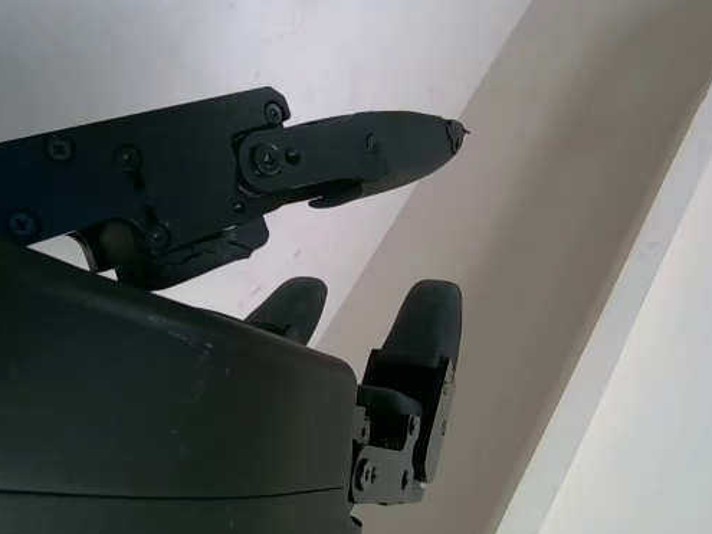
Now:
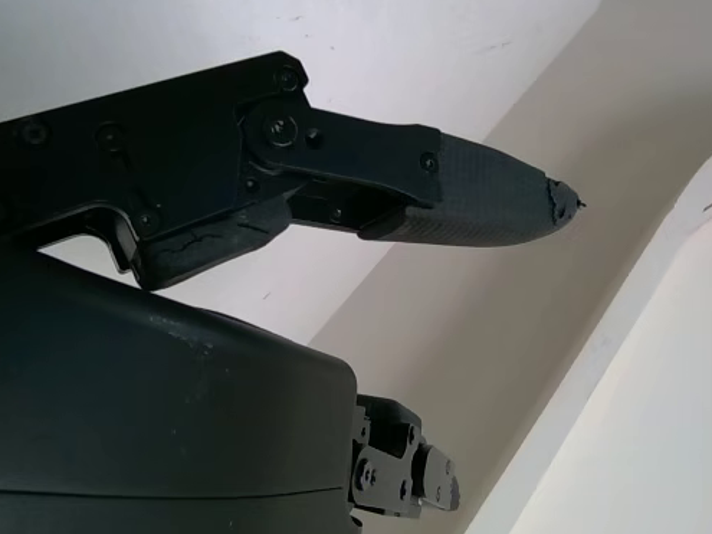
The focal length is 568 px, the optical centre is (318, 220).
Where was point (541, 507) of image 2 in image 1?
[603, 420]
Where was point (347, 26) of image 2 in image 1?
out of view
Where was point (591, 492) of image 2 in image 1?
[652, 399]
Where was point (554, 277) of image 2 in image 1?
[587, 188]
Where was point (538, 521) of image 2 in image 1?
[601, 434]
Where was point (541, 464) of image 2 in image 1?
[598, 378]
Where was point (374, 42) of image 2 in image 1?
out of view
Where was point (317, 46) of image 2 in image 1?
out of view
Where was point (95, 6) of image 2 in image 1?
out of view
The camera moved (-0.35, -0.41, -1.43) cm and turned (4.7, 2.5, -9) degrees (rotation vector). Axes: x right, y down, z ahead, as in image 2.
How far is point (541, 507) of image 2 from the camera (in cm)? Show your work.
In image 1: (603, 420)
Lens distortion: small
With the camera's turn undone = (603, 420) rotated by (-4.7, -2.5, 9) degrees = (544, 511)
Parallax in y = 511 - 507 = 4 px, too small to triangulate
Estimated depth ≈ 59.6 cm
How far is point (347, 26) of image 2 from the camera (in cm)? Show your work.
In image 1: out of view, so can't triangulate
Estimated depth ≈ 34.4 cm
